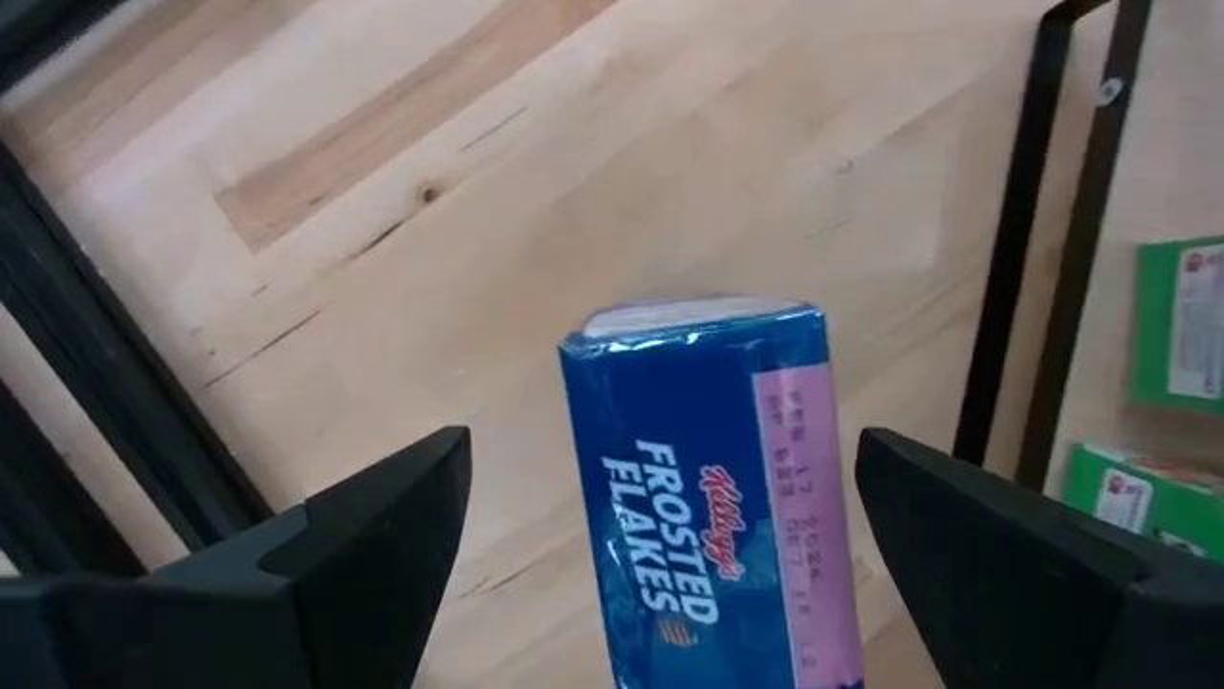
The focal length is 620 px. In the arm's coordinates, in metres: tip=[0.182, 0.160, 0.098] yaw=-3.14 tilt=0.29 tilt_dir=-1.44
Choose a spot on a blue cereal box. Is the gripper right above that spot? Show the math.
Blue cereal box: at (699, 376)
Where the gripper would land: (673, 457)
Gap right in the picture ≈ 0.004 m
Gap up in the picture ≈ 0.015 m
Picture right, in the arm's axes = (cos(yaw), sin(yaw)) = (cos(-3.14), sin(-3.14)) = (-1.000, -0.002)
Picture up, in the arm's axes = (-sin(yaw), cos(yaw)) = (0.002, -1.000)
Move = gap right × picture right + gap up × picture up = 0.004 × (-1.000, -0.002) + 0.015 × (0.002, -1.000) = (-0.004, -0.015) m
New position = tip + move = (0.182, 0.160) + (-0.004, -0.015) = (0.178, 0.145) m
Length of the move = √((-0.004)² + (-0.015)²) = 0.016 m
Lined up (within 0.02 m)? 0.016 < 0.02, so yes
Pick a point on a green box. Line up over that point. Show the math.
Green box: at (1179, 286)
Where the gripper would land: (673, 457)
Gap right in the picture ≈ 0.130 m
Gap up in the picture ≈ 0.032 m
Picture right, in the arm's axes = (cos(yaw), sin(yaw)) = (cos(-3.14), sin(-3.14)) = (-1.000, -0.002)
Picture up, in the arm's axes = (-sin(yaw), cos(yaw)) = (0.002, -1.000)
Move = gap right × picture right + gap up × picture up = 0.130 × (-1.000, -0.002) + 0.032 × (0.002, -1.000) = (-0.130, -0.032) m
New position = tip + move = (0.182, 0.160) + (-0.130, -0.032) = (0.052, 0.128) m
Length of the move = √((-0.130)² + (-0.032)²) = 0.134 m
Lined up before the move (within 0.02 m)? 0.134 ≥ 0.02, so no
